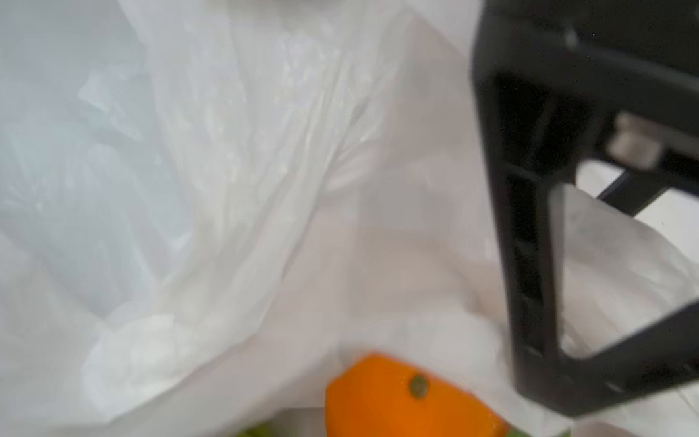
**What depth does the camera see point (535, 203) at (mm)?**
63 mm.

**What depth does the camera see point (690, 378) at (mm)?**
71 mm.

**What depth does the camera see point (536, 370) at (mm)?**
93 mm.

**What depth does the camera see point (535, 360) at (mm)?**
91 mm.

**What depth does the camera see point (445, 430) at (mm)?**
138 mm.

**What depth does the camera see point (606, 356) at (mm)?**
80 mm.

